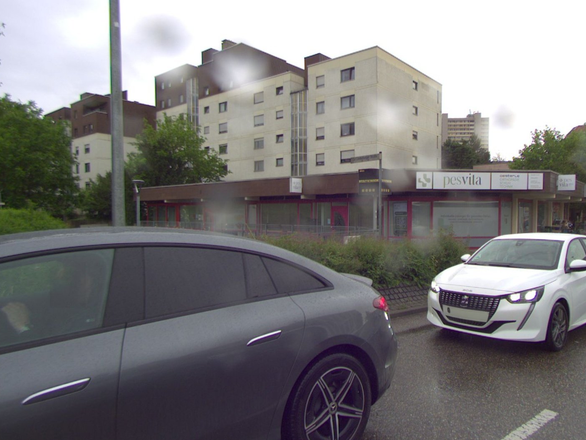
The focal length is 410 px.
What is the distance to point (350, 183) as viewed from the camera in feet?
72.6

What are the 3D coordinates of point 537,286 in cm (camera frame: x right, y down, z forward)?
(297, 77, 477)

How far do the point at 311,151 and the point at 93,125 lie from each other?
35.3 m

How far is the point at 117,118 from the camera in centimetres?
602

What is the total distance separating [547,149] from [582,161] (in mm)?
3495

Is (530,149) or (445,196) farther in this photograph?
(530,149)

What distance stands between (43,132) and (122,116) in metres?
38.8

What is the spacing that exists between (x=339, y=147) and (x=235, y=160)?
55.8ft

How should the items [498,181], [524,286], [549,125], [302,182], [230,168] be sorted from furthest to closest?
[230,168] → [549,125] → [302,182] → [498,181] → [524,286]

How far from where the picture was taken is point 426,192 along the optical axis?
2102 centimetres

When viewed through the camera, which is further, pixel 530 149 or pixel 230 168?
pixel 230 168

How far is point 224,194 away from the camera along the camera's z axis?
29708 millimetres

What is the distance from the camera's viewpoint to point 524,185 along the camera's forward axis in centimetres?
1981

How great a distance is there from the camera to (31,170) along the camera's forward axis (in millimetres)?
38244

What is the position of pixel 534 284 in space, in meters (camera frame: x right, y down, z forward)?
(2.93, 0.75, 4.77)

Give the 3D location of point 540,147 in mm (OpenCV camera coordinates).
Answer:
(25638, -7219, 40917)

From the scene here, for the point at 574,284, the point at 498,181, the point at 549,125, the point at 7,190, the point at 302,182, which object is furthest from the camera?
the point at 549,125

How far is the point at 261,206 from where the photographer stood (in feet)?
95.0

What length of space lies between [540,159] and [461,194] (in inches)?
1044

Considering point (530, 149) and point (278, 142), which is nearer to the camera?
point (530, 149)

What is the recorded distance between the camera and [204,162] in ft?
140

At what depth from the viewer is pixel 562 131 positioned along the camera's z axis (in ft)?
135

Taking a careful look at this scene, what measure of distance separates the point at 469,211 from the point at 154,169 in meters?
29.1
